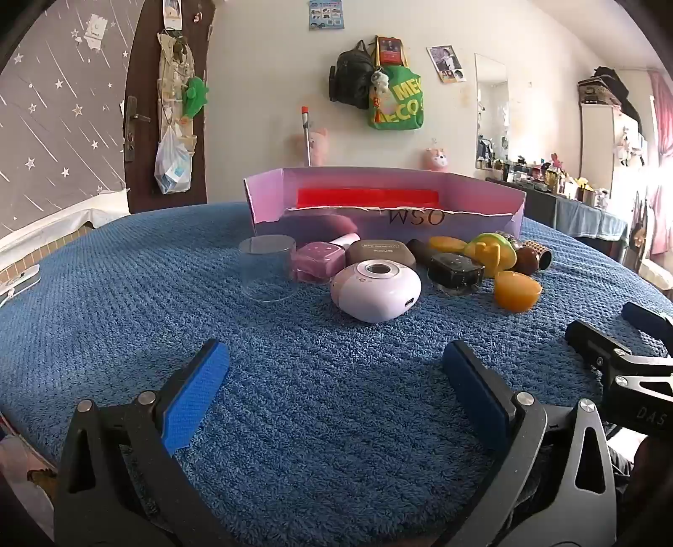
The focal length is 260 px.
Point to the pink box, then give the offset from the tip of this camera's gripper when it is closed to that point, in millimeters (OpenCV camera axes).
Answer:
[483, 219], offset (158, -87, 109)

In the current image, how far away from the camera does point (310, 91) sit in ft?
4.027

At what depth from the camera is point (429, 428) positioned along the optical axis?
76 millimetres

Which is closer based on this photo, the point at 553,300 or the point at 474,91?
the point at 553,300

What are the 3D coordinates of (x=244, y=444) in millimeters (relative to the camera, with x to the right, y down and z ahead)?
(-31, 60, 70)

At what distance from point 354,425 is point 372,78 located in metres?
1.428

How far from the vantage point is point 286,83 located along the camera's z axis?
1.199 m

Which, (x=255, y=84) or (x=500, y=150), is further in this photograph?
(x=500, y=150)

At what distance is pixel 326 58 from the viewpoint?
3.747ft

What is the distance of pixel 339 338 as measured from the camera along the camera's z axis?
12.7 cm

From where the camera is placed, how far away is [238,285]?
17.7cm

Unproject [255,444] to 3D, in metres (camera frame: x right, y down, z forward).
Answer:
(-0.027, 0.060, 0.070)

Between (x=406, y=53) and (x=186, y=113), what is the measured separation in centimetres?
129.8

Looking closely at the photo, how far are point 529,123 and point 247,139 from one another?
2.024 m

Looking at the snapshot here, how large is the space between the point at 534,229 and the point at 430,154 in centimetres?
119.0

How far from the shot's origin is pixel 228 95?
47.00 inches

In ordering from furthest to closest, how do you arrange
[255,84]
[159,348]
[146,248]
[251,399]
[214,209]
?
[255,84]
[214,209]
[146,248]
[159,348]
[251,399]

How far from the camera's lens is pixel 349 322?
139 mm
